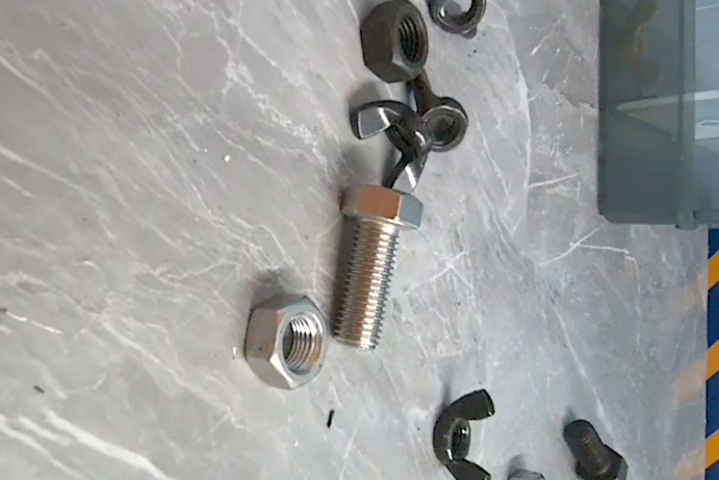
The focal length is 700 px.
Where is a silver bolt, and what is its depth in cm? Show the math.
Location: (376, 209)
Edge pixels: (372, 347), (383, 187)
Apparent size = √((383 - 372)² + (347 - 187)²) = 160 px
Actual size ≈ 4.9 cm
Depth = focal length × actual size / apparent size = 700 × 4.9 / 160 = 21.4 cm
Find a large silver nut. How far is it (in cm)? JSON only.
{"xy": [286, 344], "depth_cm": 21.0}
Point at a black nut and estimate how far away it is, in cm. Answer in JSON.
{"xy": [390, 27], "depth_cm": 23.9}
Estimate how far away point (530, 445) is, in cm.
35.3
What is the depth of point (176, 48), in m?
0.188
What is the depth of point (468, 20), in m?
0.281
